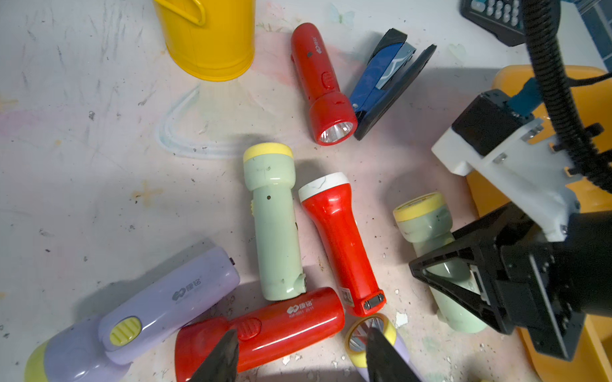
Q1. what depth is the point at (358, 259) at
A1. 19.1 centimetres

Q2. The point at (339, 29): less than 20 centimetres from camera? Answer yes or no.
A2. no

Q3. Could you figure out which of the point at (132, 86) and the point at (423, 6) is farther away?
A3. the point at (423, 6)

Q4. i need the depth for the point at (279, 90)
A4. 26.0 centimetres

